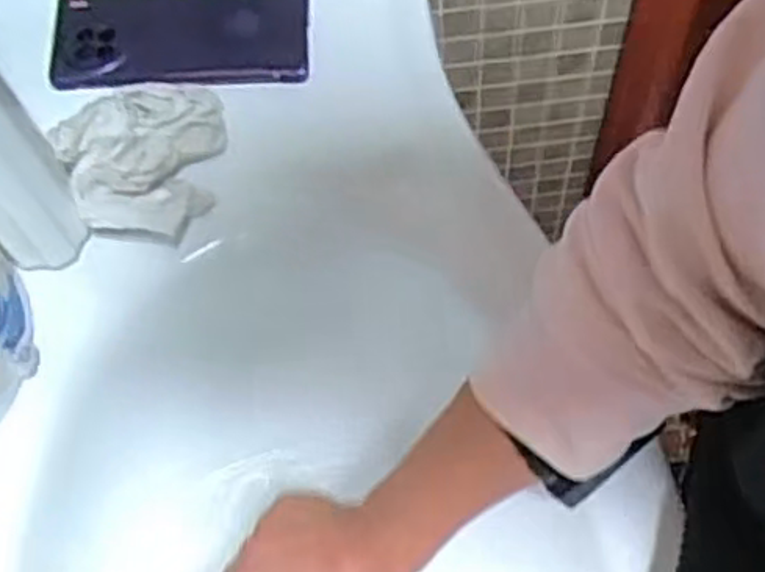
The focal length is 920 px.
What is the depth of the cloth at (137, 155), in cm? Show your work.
Edges: (46, 137), (228, 137)
True size ≈ 10.9 cm
Apparent size = 228 - 46 = 182 px
Depth = focal length × true size / apparent size = 920 × 10.9 / 182 = 55.1 cm
